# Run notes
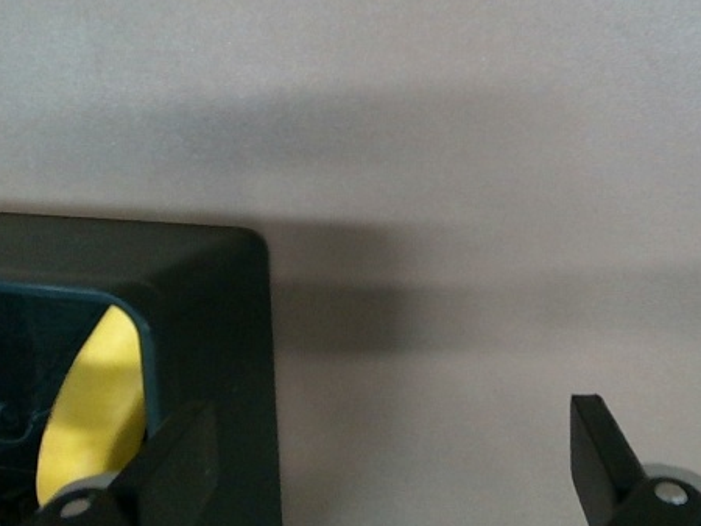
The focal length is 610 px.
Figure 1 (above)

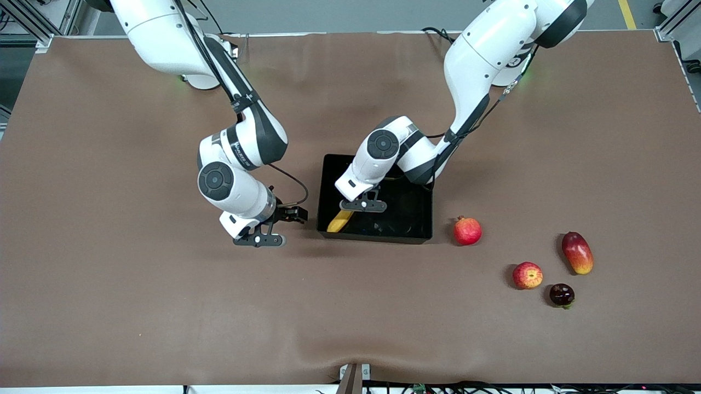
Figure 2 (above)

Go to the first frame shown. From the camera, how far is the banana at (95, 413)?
21.7 centimetres
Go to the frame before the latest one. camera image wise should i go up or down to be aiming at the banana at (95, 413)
down
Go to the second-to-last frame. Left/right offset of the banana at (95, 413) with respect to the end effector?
left 11.2 centimetres
